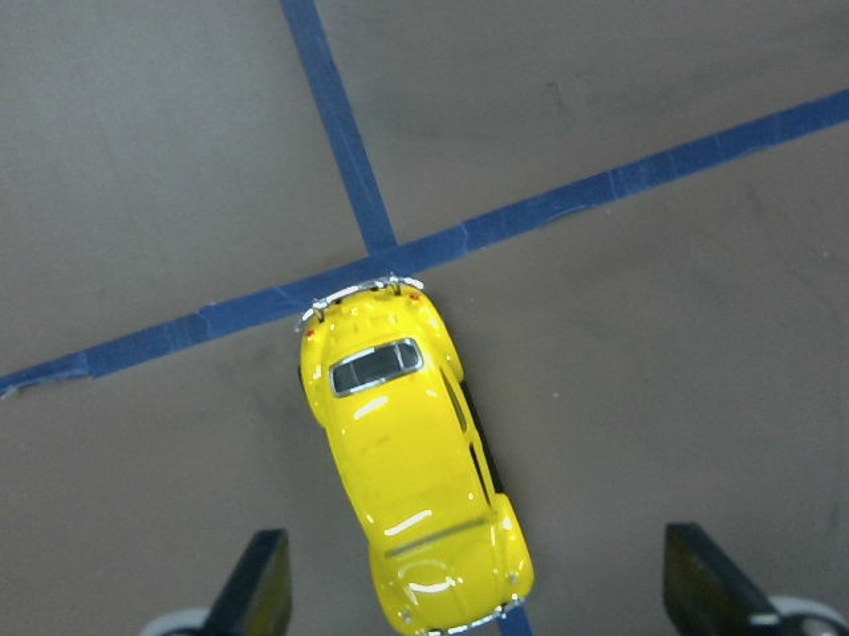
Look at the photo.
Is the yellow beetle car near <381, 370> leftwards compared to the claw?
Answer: yes
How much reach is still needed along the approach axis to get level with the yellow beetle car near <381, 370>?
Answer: about 0.6 inches
